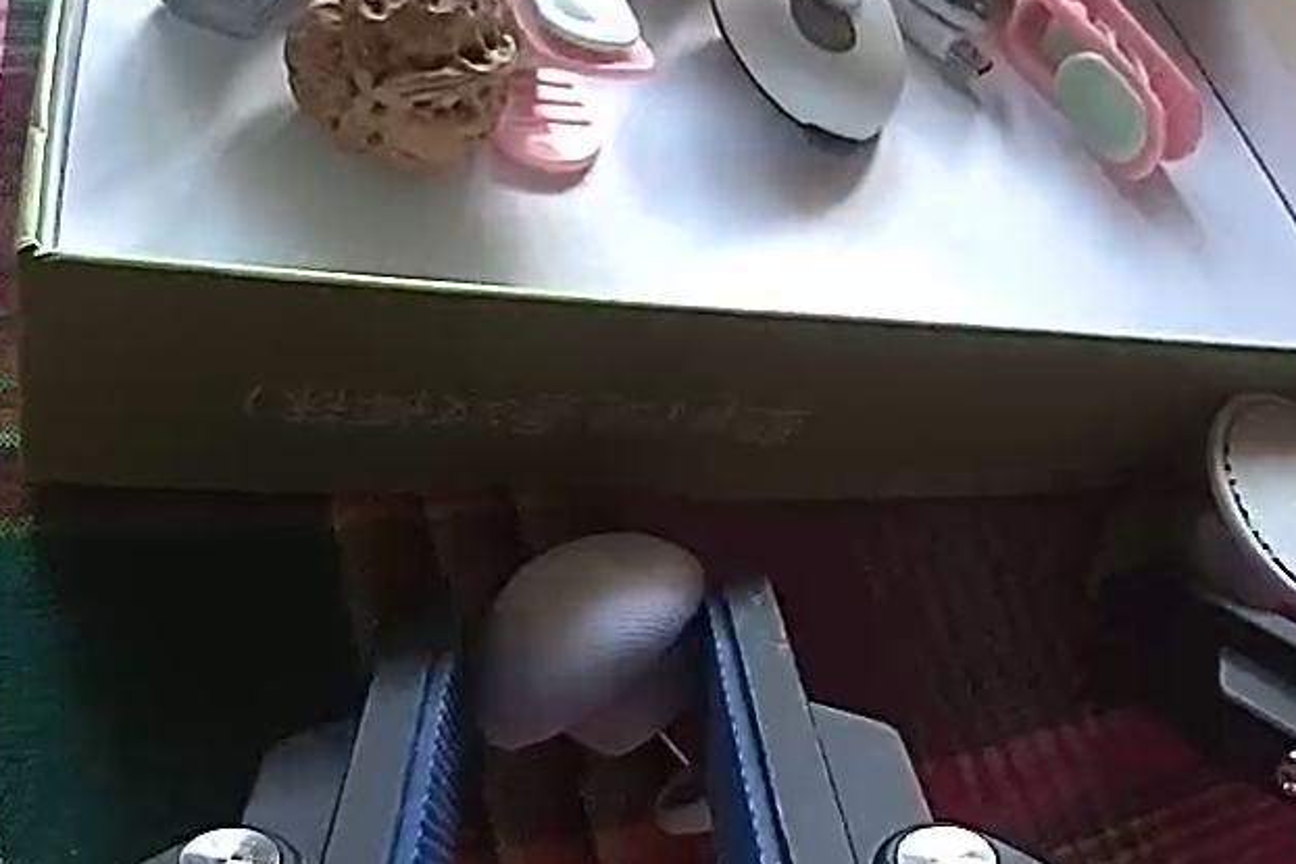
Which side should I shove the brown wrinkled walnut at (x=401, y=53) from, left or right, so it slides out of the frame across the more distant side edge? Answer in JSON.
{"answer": "left"}
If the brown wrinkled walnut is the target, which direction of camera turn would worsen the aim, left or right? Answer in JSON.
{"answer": "right"}
